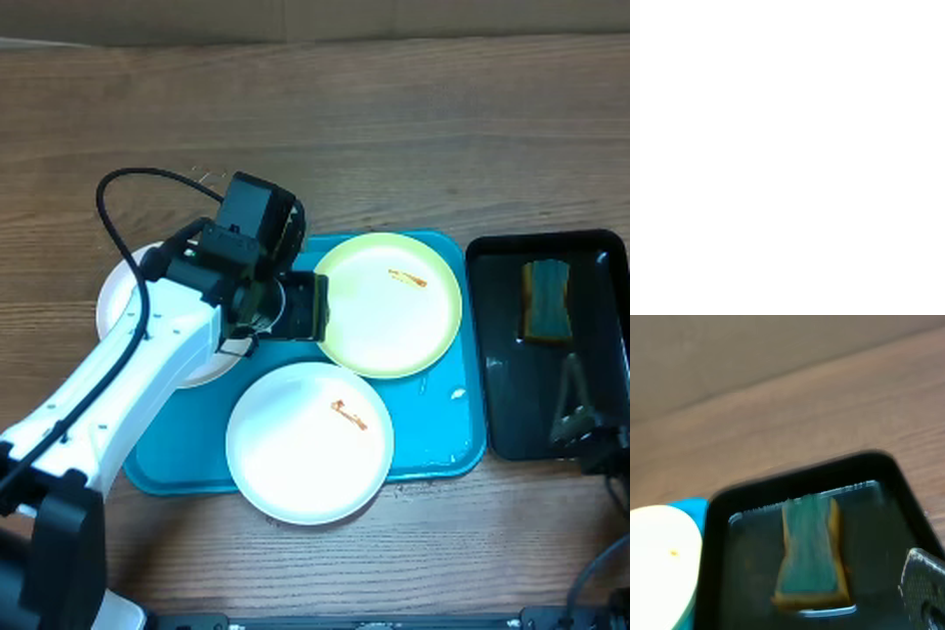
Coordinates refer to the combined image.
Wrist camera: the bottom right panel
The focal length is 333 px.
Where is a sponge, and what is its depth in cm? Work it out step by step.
Position in the image: (809, 553)
Opposite edges: (800, 498), (813, 609)
Size in pixels = √((813 − 800)² + (609 − 498)²) = 112 px
Physical size ≈ 9.4 cm
Depth = focal length × physical size / size in pixels = 333 × 9.4 / 112 = 27.9 cm
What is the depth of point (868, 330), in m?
0.568
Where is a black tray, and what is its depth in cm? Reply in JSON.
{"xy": [726, 519], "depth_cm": 35.4}
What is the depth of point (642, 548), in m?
0.381
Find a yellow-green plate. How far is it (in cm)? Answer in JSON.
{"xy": [638, 559], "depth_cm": 36.8}
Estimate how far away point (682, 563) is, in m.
0.342
